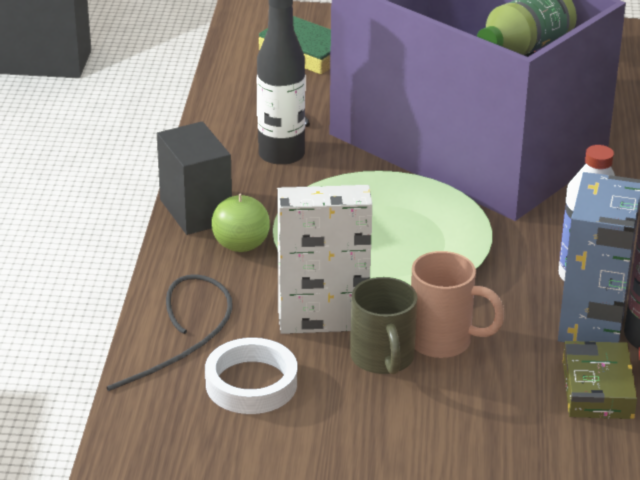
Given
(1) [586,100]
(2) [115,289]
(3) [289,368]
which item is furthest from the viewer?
(2) [115,289]

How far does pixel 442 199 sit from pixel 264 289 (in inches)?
10.71

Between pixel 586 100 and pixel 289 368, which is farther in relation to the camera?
pixel 586 100

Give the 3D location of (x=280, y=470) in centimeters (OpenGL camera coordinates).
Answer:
(-4.0, -23.1, -172.1)

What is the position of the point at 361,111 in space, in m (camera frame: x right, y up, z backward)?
(0.053, 0.164, -2.187)

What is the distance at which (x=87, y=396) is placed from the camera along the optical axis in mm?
2908

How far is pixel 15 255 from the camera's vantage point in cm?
324.1

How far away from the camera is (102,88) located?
3.756 m

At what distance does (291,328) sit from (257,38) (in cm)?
68.5

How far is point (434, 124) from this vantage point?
210.8 centimetres

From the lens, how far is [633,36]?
8.114ft

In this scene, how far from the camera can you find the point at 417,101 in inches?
83.07

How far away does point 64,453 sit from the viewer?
2.791 metres

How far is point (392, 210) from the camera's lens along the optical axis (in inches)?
82.50

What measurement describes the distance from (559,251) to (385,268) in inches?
8.34

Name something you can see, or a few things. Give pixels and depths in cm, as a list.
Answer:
- box (599, 258): 181.8 cm

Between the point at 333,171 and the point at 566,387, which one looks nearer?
the point at 566,387

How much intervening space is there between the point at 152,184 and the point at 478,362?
5.509ft
